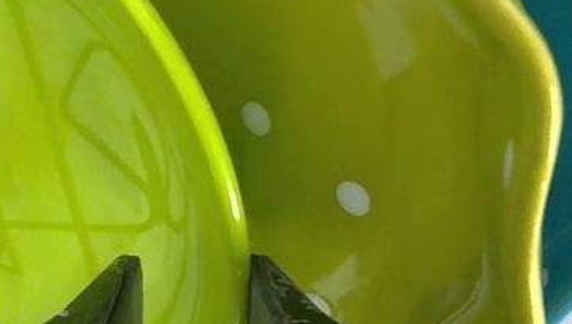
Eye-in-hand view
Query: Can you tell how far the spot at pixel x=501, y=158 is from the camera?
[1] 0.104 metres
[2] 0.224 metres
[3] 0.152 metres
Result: 1
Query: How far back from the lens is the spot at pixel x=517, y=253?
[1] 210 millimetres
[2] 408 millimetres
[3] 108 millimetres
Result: 3
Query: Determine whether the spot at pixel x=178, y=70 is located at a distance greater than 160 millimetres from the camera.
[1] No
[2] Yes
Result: 1
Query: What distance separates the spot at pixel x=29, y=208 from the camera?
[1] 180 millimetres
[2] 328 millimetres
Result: 1
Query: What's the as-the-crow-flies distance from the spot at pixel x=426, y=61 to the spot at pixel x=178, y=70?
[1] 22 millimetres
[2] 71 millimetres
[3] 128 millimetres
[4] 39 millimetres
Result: 4
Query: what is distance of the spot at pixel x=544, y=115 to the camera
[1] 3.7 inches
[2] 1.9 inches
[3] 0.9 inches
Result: 1
